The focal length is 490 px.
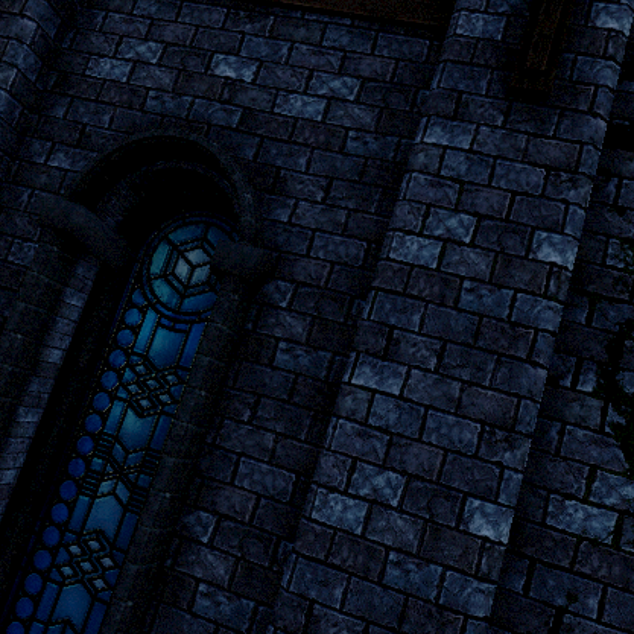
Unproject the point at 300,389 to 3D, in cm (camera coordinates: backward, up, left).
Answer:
(-296, -46, 10)

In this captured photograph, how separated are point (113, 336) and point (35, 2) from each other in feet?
7.95

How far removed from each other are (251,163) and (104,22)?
1.75 meters

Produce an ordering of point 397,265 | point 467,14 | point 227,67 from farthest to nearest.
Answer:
point 227,67 → point 467,14 → point 397,265

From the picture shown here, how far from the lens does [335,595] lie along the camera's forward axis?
92.9 inches

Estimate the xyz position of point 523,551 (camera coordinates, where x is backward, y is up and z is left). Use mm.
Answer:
(-2542, -1285, -1133)

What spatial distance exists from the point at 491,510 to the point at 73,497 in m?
2.86

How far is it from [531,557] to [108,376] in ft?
10.1

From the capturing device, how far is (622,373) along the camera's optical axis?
2.71m

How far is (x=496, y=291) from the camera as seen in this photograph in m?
2.65

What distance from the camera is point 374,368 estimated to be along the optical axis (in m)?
2.64

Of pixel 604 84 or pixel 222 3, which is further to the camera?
pixel 222 3

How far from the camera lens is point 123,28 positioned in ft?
12.7

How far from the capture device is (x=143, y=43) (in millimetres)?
3818

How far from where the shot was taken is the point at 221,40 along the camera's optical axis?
3723mm

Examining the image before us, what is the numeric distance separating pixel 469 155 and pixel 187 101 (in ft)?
6.68

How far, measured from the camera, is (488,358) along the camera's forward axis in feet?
8.41

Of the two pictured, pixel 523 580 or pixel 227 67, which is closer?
pixel 523 580

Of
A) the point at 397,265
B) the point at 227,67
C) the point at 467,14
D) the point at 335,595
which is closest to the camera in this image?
the point at 335,595

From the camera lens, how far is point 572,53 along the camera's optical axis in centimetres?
296

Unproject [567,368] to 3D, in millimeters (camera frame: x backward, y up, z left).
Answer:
(-2764, -306, -1451)

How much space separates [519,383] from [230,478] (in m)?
1.74
